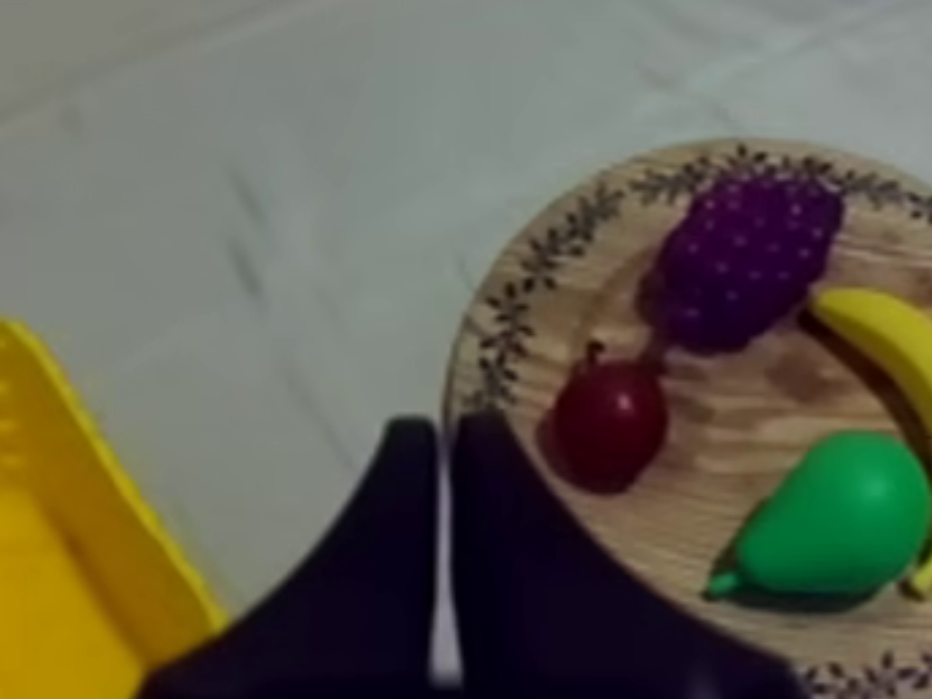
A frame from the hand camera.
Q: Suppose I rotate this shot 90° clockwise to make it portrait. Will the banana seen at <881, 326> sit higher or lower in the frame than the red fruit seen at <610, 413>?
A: Lower.
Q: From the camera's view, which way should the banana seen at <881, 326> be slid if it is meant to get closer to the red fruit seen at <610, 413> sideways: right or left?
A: Left.
